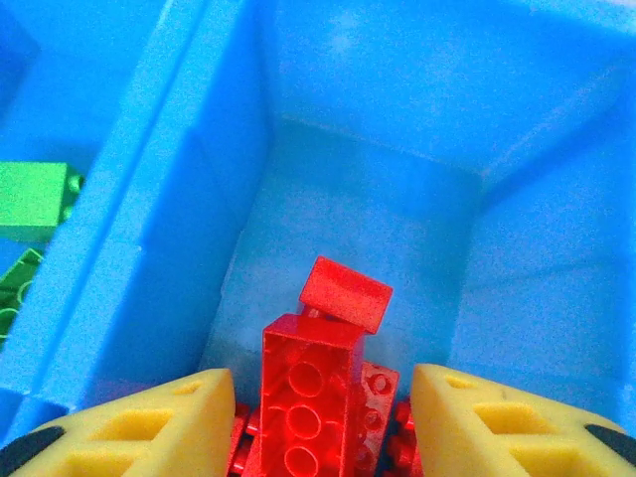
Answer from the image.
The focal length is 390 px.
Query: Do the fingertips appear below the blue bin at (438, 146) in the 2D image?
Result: Yes
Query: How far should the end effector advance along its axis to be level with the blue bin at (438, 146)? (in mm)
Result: About 145 mm
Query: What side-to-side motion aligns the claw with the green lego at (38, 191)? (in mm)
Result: Left by 133 mm
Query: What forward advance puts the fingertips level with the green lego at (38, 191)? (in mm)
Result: About 104 mm
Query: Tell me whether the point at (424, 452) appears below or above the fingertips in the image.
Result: Below
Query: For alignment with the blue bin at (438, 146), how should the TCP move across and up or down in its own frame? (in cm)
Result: Right by 6.5 cm, then up by 2.7 cm
